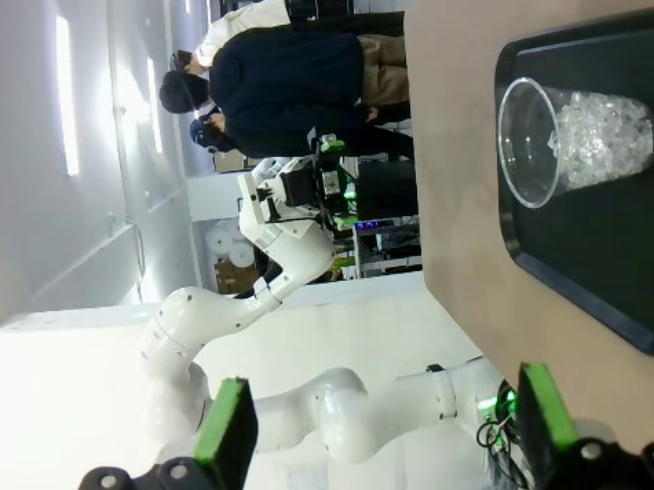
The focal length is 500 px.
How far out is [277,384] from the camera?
75.89 inches

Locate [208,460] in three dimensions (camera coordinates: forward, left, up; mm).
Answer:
(108, 28, -51)

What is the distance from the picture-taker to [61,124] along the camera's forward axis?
2.950m

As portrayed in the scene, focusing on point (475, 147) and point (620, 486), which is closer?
point (620, 486)

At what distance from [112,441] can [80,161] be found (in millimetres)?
2147

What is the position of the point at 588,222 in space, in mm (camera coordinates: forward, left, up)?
(425, -248, 20)

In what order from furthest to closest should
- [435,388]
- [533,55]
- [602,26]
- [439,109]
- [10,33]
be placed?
1. [10,33]
2. [435,388]
3. [439,109]
4. [533,55]
5. [602,26]

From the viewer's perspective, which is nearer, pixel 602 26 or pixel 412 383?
pixel 602 26

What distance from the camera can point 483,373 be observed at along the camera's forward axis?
88.3cm

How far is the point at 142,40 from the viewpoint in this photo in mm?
4646

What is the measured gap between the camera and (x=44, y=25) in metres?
2.680

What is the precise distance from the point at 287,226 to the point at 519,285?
14.10 inches

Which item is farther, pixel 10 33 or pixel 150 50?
pixel 150 50

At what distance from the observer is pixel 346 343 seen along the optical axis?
76.08 inches

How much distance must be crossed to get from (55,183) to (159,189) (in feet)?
7.191

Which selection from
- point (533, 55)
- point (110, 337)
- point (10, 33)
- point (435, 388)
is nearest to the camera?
point (533, 55)

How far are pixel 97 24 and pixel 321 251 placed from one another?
378.6 cm

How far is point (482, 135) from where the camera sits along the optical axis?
0.640 metres

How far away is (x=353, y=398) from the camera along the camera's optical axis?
86.2 cm

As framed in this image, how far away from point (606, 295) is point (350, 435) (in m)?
0.523

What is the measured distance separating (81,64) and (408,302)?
3.007m

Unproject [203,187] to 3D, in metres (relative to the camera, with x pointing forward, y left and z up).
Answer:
(6.103, 1.573, 0.716)

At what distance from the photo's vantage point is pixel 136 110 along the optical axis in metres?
4.466
